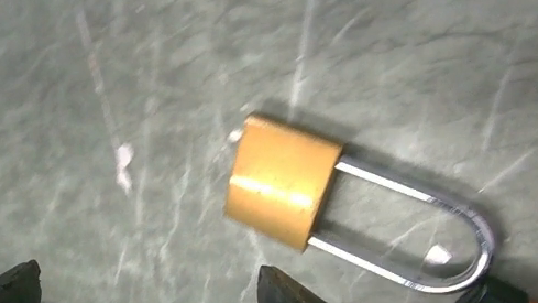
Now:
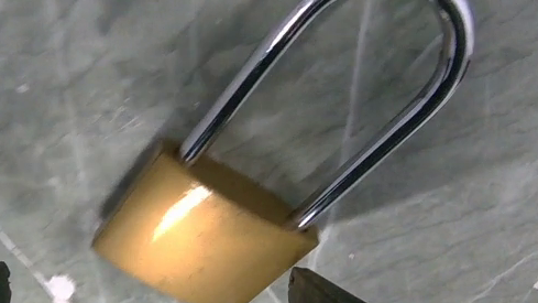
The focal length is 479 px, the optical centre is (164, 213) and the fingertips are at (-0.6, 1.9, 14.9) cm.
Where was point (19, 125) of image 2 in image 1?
[133, 30]
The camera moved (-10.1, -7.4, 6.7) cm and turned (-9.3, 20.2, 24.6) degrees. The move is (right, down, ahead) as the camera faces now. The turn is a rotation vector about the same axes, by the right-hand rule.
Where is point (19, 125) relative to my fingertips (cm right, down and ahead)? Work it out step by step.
In image 1: (133, 30)
Lens distortion: small
Without the rotation = (133, 30) rotated by (9.3, -20.2, -24.6) degrees = (-167, -17)
Parallax in x = -167 − 19 = -186 px
Pixels from centre = -167 − 164 = -331 px
Depth = (focal length × move right − pixels from centre × move ahead) ÷ parallax = (479 × (-10.1) − (-331) × 6.7) ÷ (-186) = (-4837.9 − (-2217.7)) ÷ (-186) = -2620.2 ÷ (-186) = 14.1 cm
Right of the camera = (x − centre x) × depth ÷ focal length = (19 − 164) × 14.1 ÷ 479 = -4.3 cm
Down from the camera = (y − centre y) × depth ÷ focal length = (125 − 213) × 14.1 ÷ 479 = -2.6 cm
Offset = (right, down, depth) − fingertips = (-4.3, -2.6, 14.1) − (-0.6, 1.9, 14.9) = (-3.7, -4.5, -0.8) cm
Would the fingertips close on that exact spot? no
